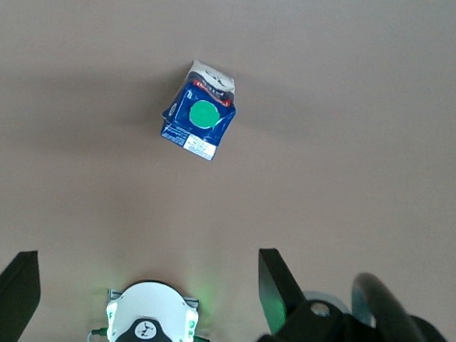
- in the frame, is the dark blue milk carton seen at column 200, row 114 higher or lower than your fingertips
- Higher
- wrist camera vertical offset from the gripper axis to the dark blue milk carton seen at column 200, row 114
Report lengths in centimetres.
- Up by 3.4 cm
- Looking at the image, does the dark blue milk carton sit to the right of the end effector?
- Yep
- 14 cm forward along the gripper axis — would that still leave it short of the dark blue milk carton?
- Yep
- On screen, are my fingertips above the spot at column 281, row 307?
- Yep
